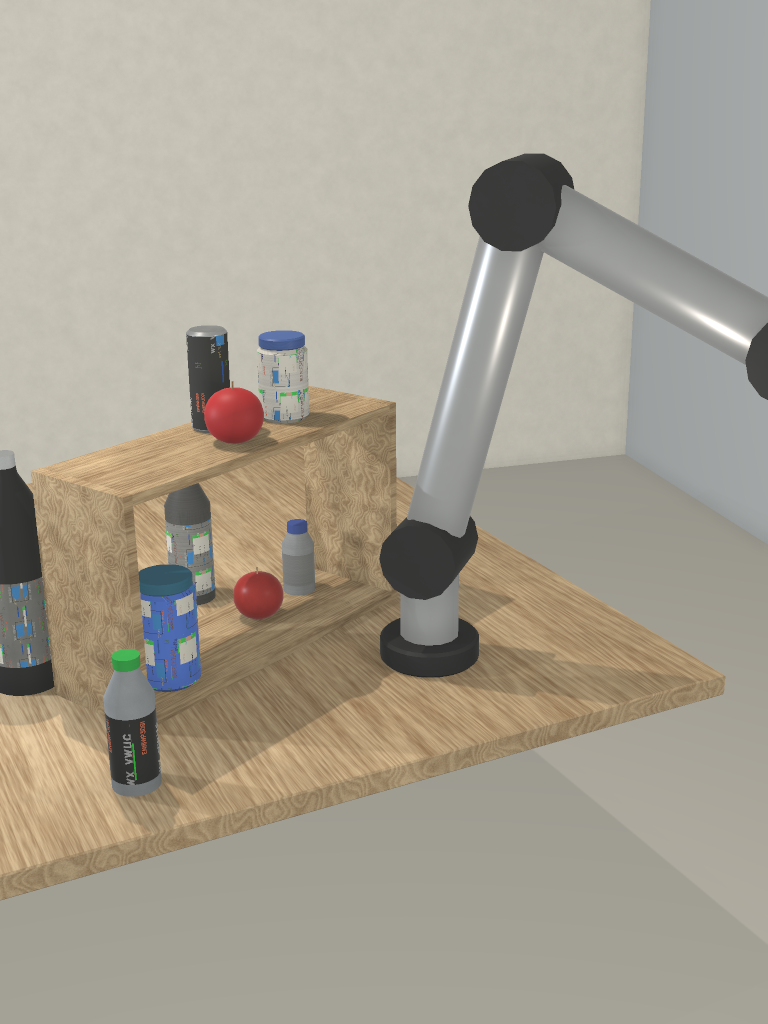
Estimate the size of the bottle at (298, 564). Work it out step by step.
Real span ≈ 11.4 cm
Opposite edges: (298, 519), (298, 595)
Apparent span = 595 − 519 = 76 px
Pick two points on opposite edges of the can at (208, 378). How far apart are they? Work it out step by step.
Real span ≈ 5.2 cm
Opposite edges: (189, 379), (229, 377)
Apparent span = √((229 − 189)² + (379 − 377)²) = 40 px
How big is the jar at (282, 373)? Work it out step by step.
Real span ≈ 12.2 cm
Opposite edges: (281, 330), (284, 422)
Apparent span = √((284 − 281)² + (422 − 330)²) = 92 px
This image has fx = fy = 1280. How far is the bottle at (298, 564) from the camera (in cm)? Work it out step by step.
Distance = focal length × real span / apparent span = 1280 × 11.4 / 76 = 192.0 cm
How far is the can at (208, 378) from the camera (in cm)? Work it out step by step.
Distance = focal length × real span / apparent span = 1280 × 5.2 / 40 = 166.4 cm
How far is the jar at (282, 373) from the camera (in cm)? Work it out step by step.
Distance = focal length × real span / apparent span = 1280 × 12.2 / 92 = 169.7 cm
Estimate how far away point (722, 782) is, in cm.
308.3
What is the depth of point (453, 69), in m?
4.799
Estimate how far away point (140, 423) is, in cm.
490.4
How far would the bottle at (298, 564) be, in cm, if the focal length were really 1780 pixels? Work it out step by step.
Distance = focal length × real span / apparent span = 1780 × 11.4 / 76 = 267.0 cm
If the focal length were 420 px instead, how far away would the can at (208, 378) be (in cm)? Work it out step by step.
Distance = focal length × real span / apparent span = 420 × 5.2 / 40 = 54.6 cm
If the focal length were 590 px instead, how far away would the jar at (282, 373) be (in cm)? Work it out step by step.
Distance = focal length × real span / apparent span = 590 × 12.2 / 92 = 78.2 cm
